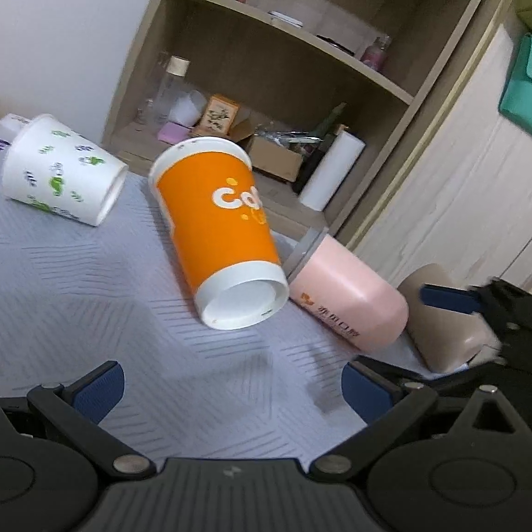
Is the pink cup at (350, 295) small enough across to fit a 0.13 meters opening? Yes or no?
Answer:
yes
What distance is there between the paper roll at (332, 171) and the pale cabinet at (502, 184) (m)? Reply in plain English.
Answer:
Taking depth into account, the paper roll at (332, 171) and the pale cabinet at (502, 184) are 0.358 meters apart.
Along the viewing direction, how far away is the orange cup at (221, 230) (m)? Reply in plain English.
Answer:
From the lens, the orange cup at (221, 230) is about 0.213 meters away.
